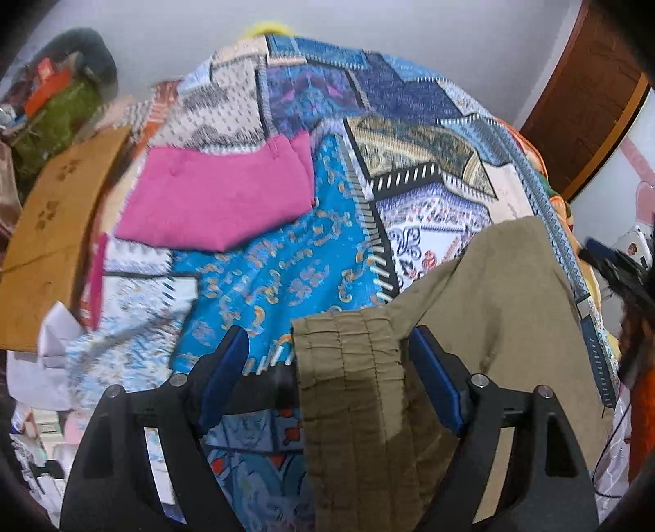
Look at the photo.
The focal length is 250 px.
camera range to the patchwork bed cover seen at [311, 262] - 0.20 m
closest to lens, the spot at [286, 420] or the spot at [392, 61] - the spot at [286, 420]
Euclidean the patchwork bed cover seen at [311, 262]–the spot at [208, 192] - 0.18 m
lens-to-spot at [450, 413] distance - 0.06 m
direct distance the spot at [450, 413]–the spot at [286, 420] - 0.10 m
the spot at [405, 179] camera range - 0.24 m
the spot at [208, 192]/the spot at [385, 232] closer to camera - the spot at [385, 232]
